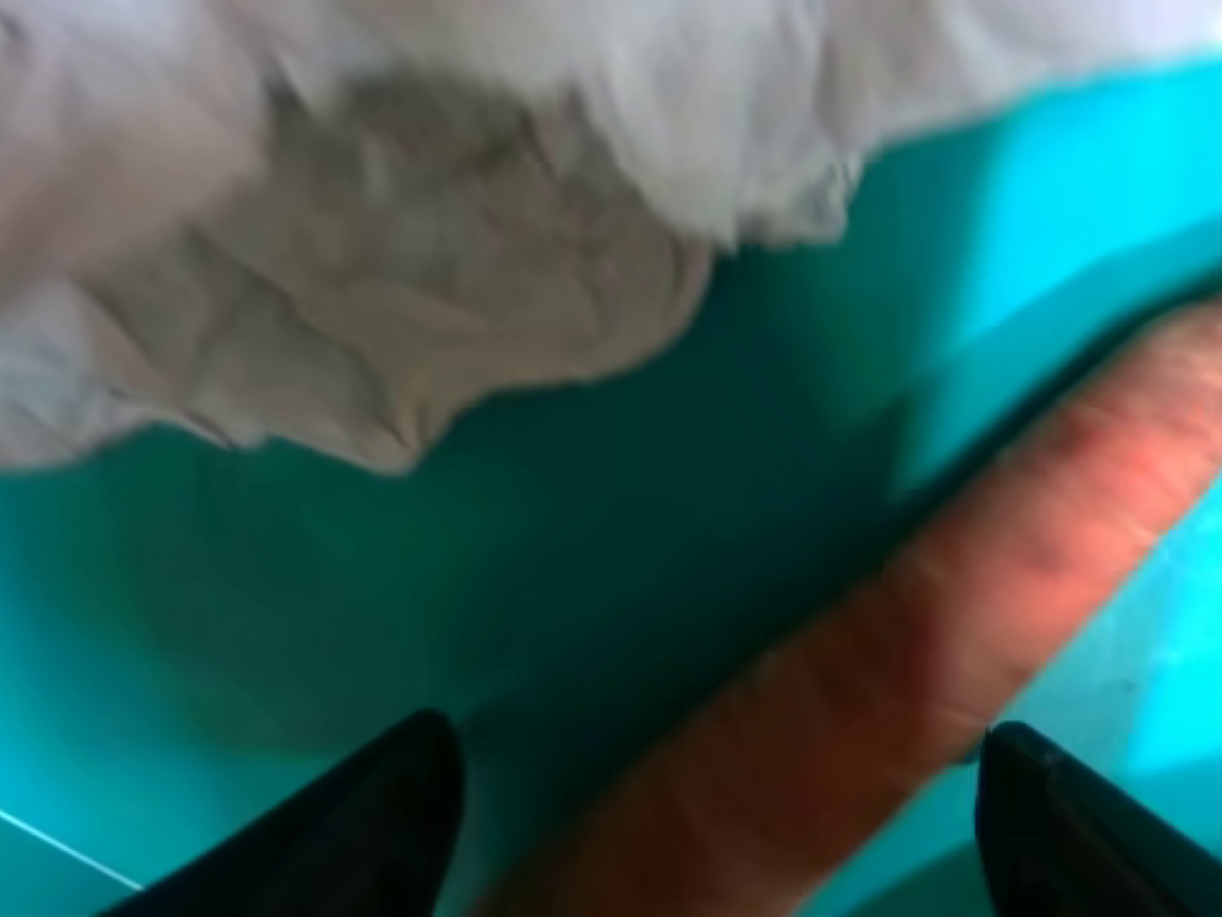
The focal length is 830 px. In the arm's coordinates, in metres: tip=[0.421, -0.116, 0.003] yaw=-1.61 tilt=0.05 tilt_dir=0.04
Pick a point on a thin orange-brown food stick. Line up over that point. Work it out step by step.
Thin orange-brown food stick: pixel (798, 762)
Spot straight below the gripper: (715, 753)
Gap right in the picture ≈ 0.009 m
Gap up in the picture ≈ 0.003 m
Picture right, in the arm's axes = (cos(yaw), sin(yaw)) = (cos(-1.61), sin(-1.61)) = (-0.039, -0.999)
Picture up, in the arm's axes = (-sin(yaw), cos(yaw)) = (0.999, -0.039)
Move = gap right × picture right + gap up × picture up = 0.009 × (-0.039, -0.999) + 0.003 × (0.999, -0.039) = (0.003, -0.009) m
New position = tip + move = (0.421, -0.116) + (0.003, -0.009) = (0.424, -0.125) m
Distance to move = √(0.003² + (-0.009)²) = 0.009 m
Lined up before moving (within 0.02 m)? 0.009 < 0.02, so yes
